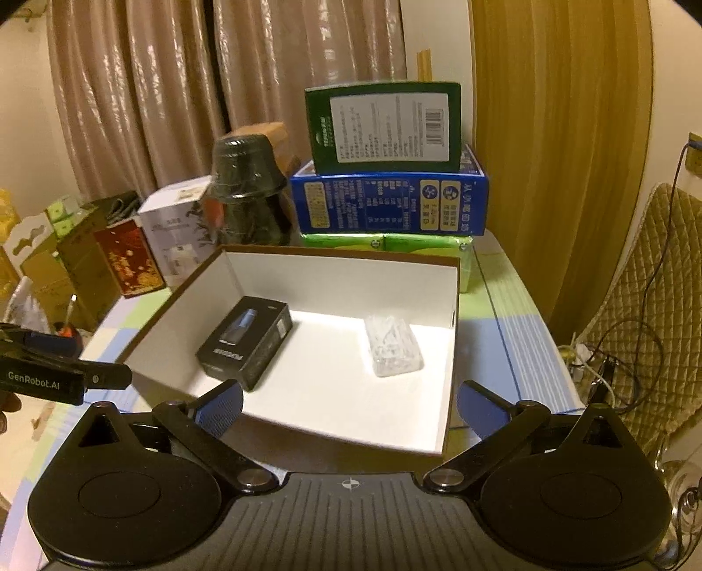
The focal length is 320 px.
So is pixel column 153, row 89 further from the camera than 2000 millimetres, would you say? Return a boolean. false
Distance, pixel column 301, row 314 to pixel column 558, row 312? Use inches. 30.0 inches
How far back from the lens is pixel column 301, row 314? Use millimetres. 501 millimetres
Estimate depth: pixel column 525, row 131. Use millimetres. 526 millimetres
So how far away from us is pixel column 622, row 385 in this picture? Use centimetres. 59.7 centimetres
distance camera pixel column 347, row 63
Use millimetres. 1070 millimetres
